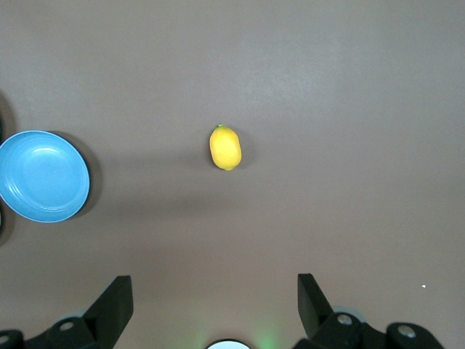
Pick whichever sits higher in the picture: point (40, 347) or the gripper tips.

The gripper tips are higher in the picture.

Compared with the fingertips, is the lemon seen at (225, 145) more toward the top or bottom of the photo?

The lemon seen at (225, 145) is closer to the top edge than the fingertips.

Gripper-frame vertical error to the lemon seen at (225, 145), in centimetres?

The gripper's vertical error to the lemon seen at (225, 145), expressed in its own frame, is 7.3 cm up.

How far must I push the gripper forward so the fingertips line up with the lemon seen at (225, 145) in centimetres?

The remaining forward travel before the fingers are even with the lemon seen at (225, 145) is 37.9 cm.

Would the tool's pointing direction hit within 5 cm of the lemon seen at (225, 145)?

no

